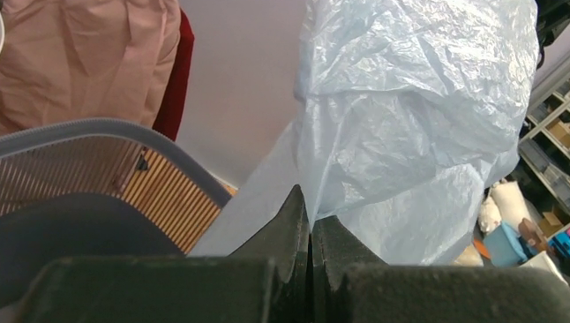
Operator: Estimate depth: point 61,58. Roughly is fine. Tell me briefly.
Robot: Close to 520 millimeters.
Operator: Which object, point 27,33 or point 272,53, has more distance to the camera? Answer in a sentence.
Robot: I'd go with point 272,53.
Operator: Which one is closer to the lens, point 460,122 or point 203,169, in this image? Tell me briefly.
Robot: Point 460,122.
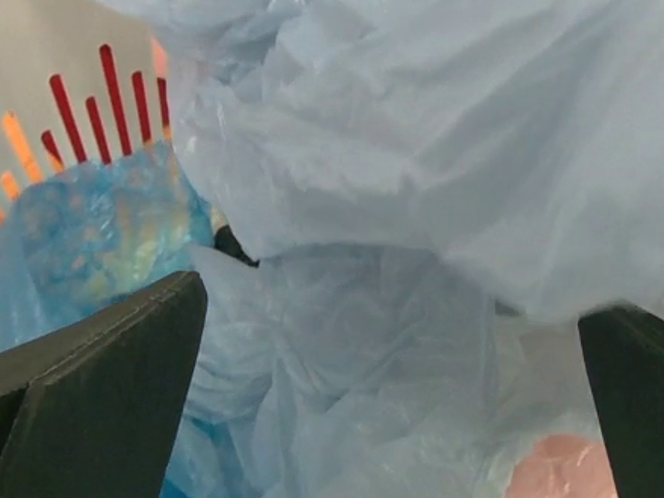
Operator: Estimate depth: point 114,147. Roughly is fine. Tell me briefly.
Robot: Close to 346 millimeters.
Operator: Which object, point 138,215 or point 654,364, has more distance to the camera? Answer in a sentence.
Robot: I'd go with point 138,215.
Operator: Which one is closer to the lens, point 112,146 or point 85,432, in this image? Tell me briefly.
Robot: Point 85,432.
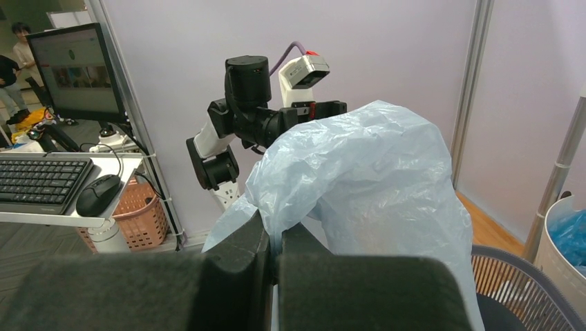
Operator: Estimate depth: point 65,199. Roughly is fine. Tell me briefly.
Robot: Close to 619 millimeters.
Operator: Which object, point 584,120 or point 34,132, has more distance to the camera? Answer in a sentence.
Robot: I'd go with point 34,132.
Operator: Which one is closer to the lens, point 564,275 or point 143,99, in this image? Tell me briefly.
Robot: Point 564,275.
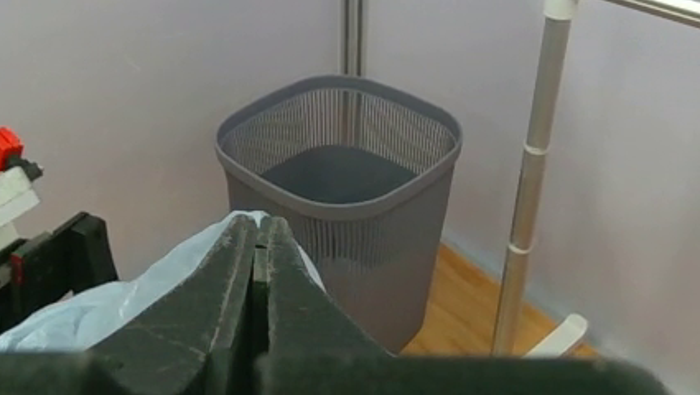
Operator: Estimate depth: point 381,65. Roughly is fine. Tell me briefly.
Robot: Close to 1091 millimeters.
Operator: Which object, point 654,2 or point 496,150, has more distance to the camera? Answer in a sentence.
Robot: I'd go with point 496,150.
Operator: Which one is closer to the lens, point 318,232 or point 442,262, in this image? Tell me briefly.
Robot: Point 318,232.
